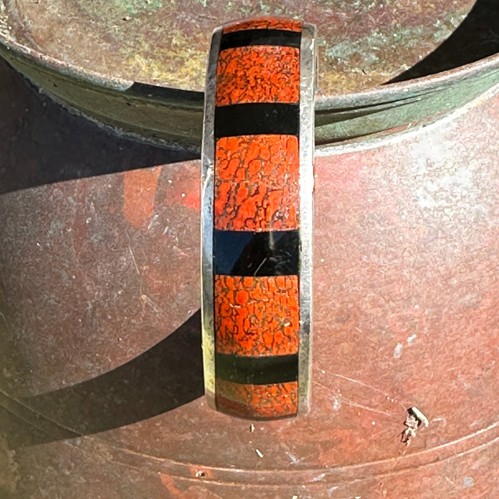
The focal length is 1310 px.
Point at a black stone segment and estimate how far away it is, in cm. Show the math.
Position in the image: (256, 253)
Edges: (213, 252), (299, 253)
Apparent size = √((299 - 213)² + (253 - 252)²) = 86 px
Real size ≈ 1.3 cm
Distance from the camera = focal length × real size / apparent size = 1310 × 1.3 / 86 = 19.8 cm
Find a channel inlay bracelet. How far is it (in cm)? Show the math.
Position in the image: (257, 217)
Edges: (254, 417), (263, 17)
Apparent size = √((263 - 254)² + (417 - 17)²) = 400 px
Real size ≈ 6.0 cm
Distance from the camera = focal length × real size / apparent size = 1310 × 6.0 / 400 = 19.6 cm
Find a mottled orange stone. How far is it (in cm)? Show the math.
Position in the image: (256, 183)
Edges: (252, 230), (262, 135)
Apparent size = √((262 - 252)² + (230 - 135)²) = 96 px
Real size ≈ 1.4 cm
Distance from the camera = focal length × real size / apparent size = 1310 × 1.4 / 96 = 19.1 cm
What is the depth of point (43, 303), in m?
0.257
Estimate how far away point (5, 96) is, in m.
0.264
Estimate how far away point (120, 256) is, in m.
0.249
